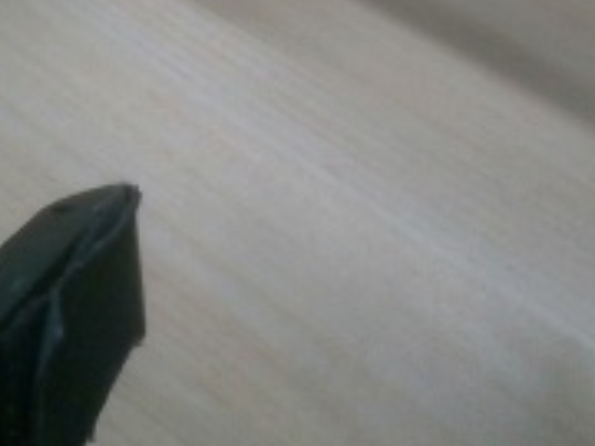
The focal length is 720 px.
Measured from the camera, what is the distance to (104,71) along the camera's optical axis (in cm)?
15.5

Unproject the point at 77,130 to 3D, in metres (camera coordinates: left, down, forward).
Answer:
(0.045, -0.019, 0.150)

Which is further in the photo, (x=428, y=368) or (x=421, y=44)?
(x=421, y=44)

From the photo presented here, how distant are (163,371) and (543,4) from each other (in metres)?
0.11

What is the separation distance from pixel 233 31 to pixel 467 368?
0.09 meters

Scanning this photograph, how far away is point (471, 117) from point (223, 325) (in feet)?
0.21

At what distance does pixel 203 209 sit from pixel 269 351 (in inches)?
1.21

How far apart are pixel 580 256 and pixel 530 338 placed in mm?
18

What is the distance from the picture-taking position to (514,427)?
12.1 centimetres

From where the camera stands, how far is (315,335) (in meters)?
0.13

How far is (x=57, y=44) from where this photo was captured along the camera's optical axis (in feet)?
0.52

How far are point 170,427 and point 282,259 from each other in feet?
0.12

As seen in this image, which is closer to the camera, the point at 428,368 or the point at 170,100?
the point at 428,368

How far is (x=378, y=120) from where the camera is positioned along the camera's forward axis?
0.472 feet

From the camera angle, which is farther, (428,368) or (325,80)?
(325,80)

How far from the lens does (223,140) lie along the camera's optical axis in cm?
14.6

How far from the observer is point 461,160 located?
13.9cm

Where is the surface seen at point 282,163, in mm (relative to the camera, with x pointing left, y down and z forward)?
(3, -12, 143)

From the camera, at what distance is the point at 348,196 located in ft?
0.46

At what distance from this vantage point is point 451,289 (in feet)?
0.43

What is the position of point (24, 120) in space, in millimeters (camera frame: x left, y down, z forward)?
(57, -22, 152)
